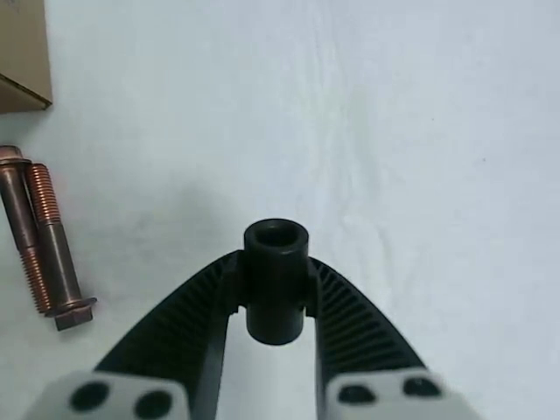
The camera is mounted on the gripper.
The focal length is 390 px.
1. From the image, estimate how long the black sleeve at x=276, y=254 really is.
0.04 meters
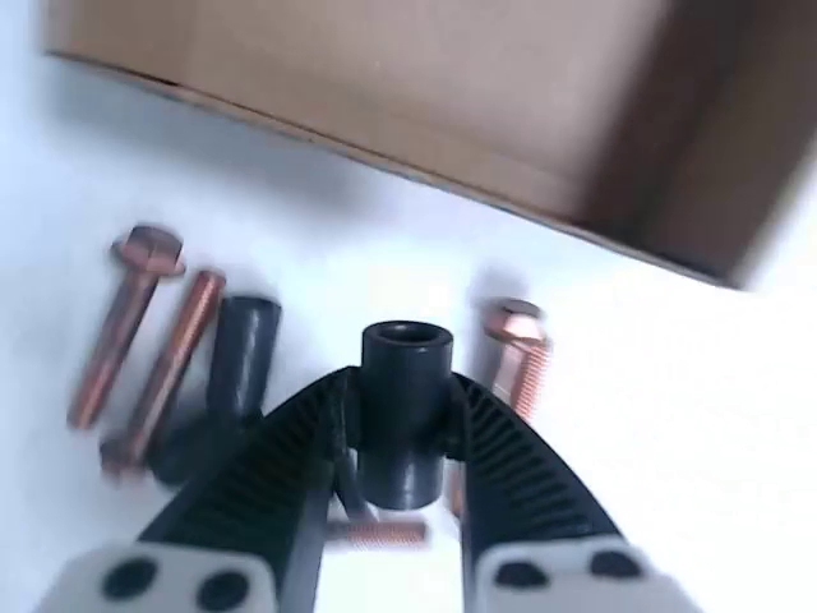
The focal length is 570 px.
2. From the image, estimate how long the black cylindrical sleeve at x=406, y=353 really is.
0.04 meters
